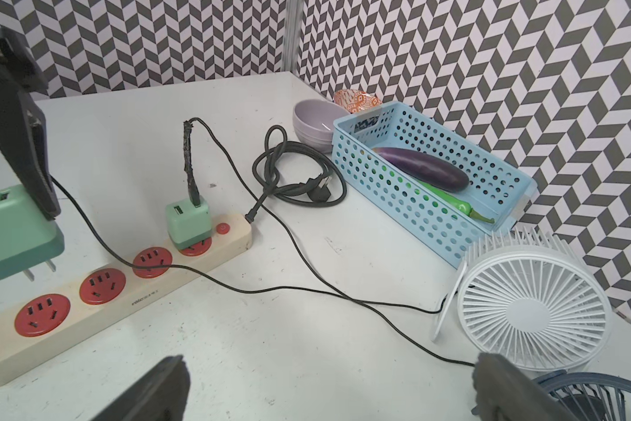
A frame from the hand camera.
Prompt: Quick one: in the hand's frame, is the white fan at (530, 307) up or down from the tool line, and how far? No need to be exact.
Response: The gripper's vertical error to the white fan at (530, 307), expressed in its own frame, is 14 centimeters down.

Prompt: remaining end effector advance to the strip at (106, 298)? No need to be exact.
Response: 15 centimeters along the approach axis.

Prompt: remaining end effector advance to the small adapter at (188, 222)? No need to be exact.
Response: 21 centimeters along the approach axis.

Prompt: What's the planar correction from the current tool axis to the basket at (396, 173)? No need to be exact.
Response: To center the basket at (396, 173) on the tool axis, the gripper moves 12 centimeters to the right and 8 centimeters down.

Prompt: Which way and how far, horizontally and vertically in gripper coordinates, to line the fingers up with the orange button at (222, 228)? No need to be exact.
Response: Aligning the claw with the orange button at (222, 228) in the end effector's frame takes 12 centimeters to the left and 11 centimeters down.

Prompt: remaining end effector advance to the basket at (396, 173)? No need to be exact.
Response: 34 centimeters along the approach axis.

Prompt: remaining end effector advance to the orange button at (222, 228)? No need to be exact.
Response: 25 centimeters along the approach axis.

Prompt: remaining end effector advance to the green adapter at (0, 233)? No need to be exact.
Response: 9 centimeters along the approach axis.

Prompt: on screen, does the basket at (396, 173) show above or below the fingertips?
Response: In the photo, the basket at (396, 173) is above the fingertips.

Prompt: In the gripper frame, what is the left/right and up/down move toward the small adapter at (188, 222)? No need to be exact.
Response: You'd move 14 centimeters to the left and 8 centimeters down.

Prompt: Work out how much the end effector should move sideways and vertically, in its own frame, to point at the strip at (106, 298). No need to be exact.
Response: To center the strip at (106, 298) on the tool axis, the gripper moves 20 centimeters to the left and 12 centimeters down.

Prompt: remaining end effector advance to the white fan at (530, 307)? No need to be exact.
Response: 15 centimeters along the approach axis.

